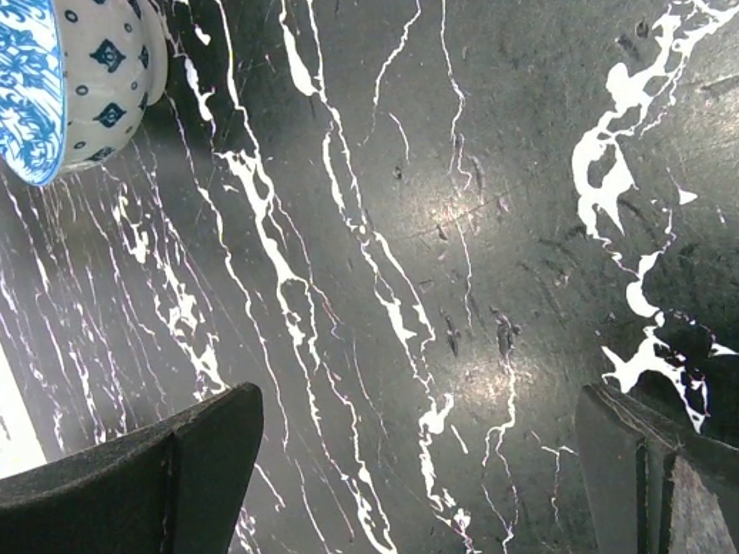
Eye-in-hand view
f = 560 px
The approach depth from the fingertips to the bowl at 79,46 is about 12.6 centimetres.
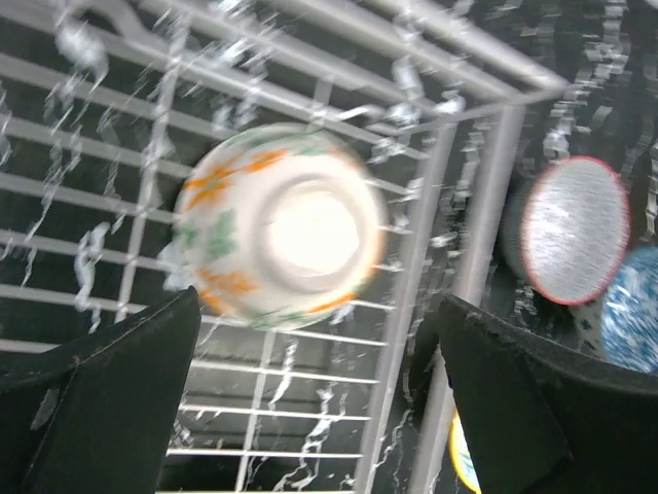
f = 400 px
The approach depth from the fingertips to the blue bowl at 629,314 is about 13.0 centimetres.
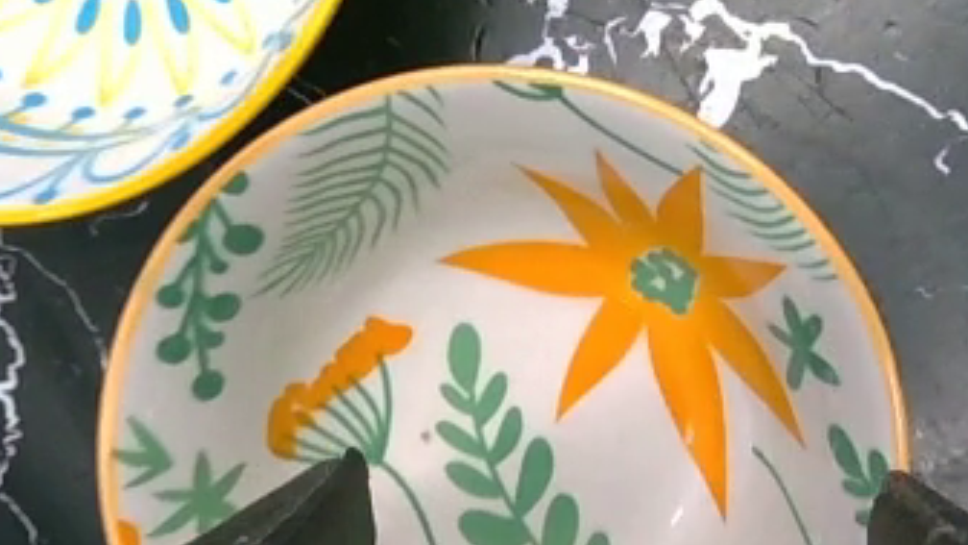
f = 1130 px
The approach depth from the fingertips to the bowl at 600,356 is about 5.3 centimetres.
